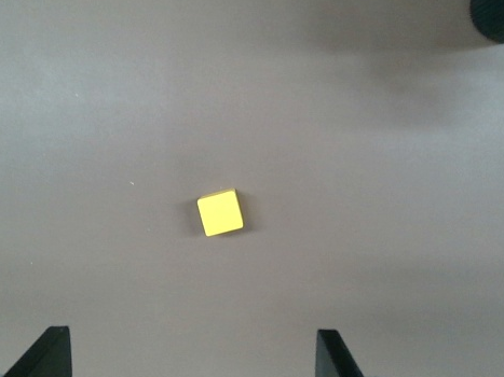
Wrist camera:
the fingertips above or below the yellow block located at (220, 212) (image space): below
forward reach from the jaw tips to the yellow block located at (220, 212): 37 cm
